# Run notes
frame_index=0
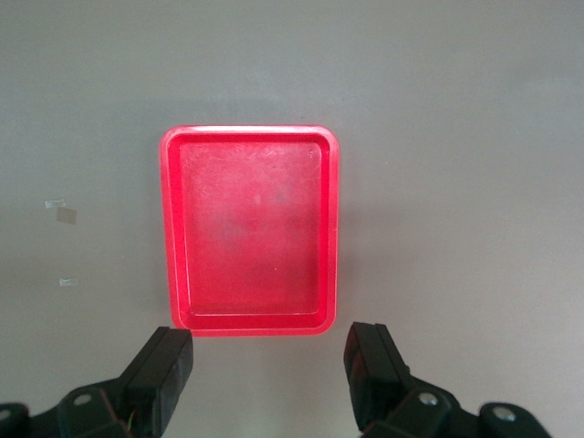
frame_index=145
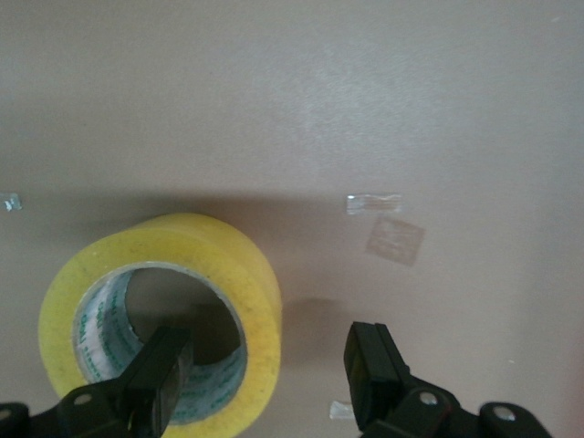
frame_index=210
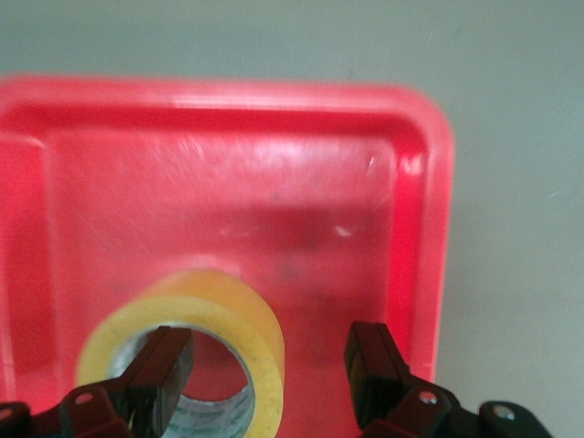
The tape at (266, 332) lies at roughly 19.5 cm from the camera.
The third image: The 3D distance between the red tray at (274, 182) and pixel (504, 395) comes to 21.5 cm.
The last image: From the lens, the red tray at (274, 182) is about 21.9 cm away.
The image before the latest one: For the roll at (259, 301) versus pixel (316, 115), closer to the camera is the roll at (259, 301).
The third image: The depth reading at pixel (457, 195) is 22.2 cm.
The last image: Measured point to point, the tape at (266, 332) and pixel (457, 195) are 14.4 cm apart.
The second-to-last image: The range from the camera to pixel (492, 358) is 21.4 cm.
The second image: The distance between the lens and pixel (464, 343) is 21.2 cm.
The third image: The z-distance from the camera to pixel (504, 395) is 24.2 cm.
